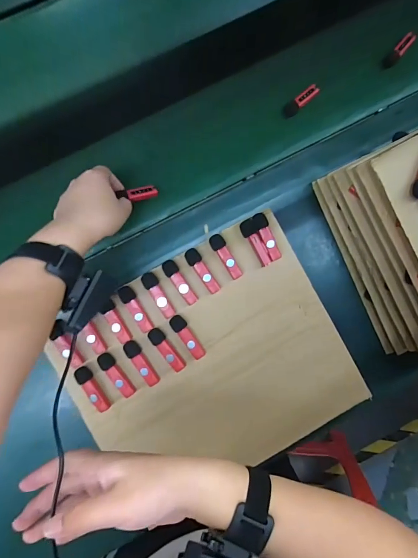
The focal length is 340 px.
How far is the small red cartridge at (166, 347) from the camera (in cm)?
44.6
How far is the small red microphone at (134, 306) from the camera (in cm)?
44.0
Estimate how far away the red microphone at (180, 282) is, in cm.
44.6
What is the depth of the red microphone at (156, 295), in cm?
44.3
